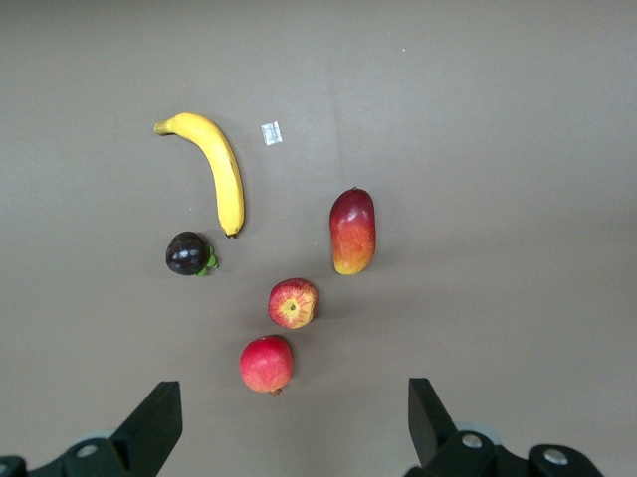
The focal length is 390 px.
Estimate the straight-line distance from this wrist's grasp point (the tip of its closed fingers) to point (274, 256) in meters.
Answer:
0.417

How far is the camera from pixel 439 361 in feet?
1.951

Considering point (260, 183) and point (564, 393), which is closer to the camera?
point (260, 183)

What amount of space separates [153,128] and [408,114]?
359 millimetres

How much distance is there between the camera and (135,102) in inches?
21.33

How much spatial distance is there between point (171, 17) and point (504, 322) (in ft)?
2.124

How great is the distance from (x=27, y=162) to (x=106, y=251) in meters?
0.170

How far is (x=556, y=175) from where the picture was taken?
543 mm

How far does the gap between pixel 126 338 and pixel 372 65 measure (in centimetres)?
55.0

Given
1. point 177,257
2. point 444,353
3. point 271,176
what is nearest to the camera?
point 177,257

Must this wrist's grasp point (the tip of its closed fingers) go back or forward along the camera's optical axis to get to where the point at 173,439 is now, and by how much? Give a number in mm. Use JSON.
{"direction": "back", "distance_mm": 20}

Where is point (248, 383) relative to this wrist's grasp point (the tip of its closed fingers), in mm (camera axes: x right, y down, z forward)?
(-95, 140, 389)

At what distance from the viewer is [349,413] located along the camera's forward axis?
614 mm

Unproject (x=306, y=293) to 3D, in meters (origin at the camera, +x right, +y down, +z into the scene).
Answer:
(-0.021, 0.070, 0.533)

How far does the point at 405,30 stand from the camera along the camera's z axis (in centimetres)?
51.7

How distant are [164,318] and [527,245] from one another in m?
0.556

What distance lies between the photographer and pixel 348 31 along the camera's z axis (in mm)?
519

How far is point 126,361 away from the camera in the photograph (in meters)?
0.608

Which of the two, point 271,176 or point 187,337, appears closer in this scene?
point 271,176

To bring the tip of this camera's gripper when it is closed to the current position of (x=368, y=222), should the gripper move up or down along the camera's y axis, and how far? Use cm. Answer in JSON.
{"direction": "up", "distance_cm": 9.0}

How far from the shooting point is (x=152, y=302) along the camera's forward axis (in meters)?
0.591

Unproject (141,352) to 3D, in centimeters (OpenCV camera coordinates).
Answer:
(-28.4, 17.3, 60.5)

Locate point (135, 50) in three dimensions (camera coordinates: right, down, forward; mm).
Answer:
(-257, -267, 530)

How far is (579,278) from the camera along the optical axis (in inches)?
22.33

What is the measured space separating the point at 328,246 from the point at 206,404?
1.069 ft

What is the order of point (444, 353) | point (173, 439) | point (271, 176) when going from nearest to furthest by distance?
point (173, 439)
point (271, 176)
point (444, 353)
